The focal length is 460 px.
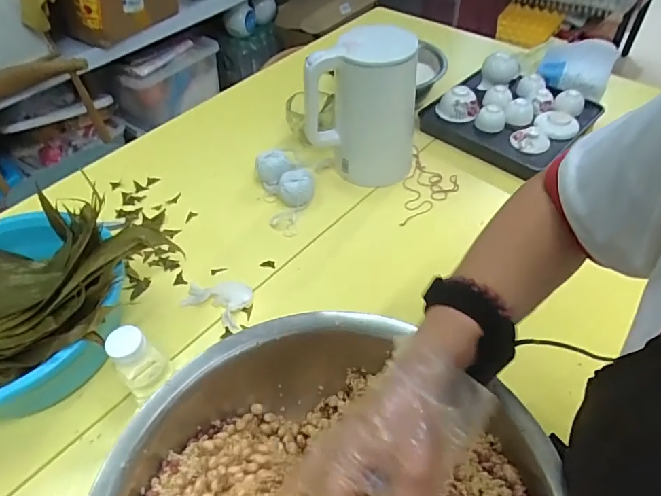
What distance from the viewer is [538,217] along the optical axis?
0.381 m

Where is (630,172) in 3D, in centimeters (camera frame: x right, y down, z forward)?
(19.1, -4.8, 29.4)

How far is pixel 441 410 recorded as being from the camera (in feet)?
1.014

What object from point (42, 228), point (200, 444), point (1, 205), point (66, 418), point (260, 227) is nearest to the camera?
point (200, 444)

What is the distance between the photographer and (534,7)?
216.5 cm

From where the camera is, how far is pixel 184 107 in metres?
1.742

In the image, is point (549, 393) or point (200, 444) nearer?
point (200, 444)

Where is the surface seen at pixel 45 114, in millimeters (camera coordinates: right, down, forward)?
(-949, -445, 1535)

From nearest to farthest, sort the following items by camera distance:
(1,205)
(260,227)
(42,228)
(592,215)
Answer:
(592,215) → (42,228) → (260,227) → (1,205)

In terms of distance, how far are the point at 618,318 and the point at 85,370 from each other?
0.665 m

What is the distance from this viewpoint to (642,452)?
0.720 feet

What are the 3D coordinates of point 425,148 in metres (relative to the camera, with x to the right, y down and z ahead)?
(0.180, -0.188, 0.870)

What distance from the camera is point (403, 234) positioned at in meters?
0.757

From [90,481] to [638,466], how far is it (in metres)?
0.561

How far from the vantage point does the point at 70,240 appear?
64.1 centimetres

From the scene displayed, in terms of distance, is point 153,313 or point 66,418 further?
point 153,313

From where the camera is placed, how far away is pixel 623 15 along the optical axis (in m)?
2.099

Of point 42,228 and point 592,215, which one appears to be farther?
point 42,228

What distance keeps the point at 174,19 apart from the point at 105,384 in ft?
3.908

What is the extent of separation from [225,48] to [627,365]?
1654mm

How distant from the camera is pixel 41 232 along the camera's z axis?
2.184ft

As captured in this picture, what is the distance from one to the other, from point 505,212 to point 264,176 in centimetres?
51.0

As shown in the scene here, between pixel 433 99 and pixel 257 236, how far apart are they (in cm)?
44.9
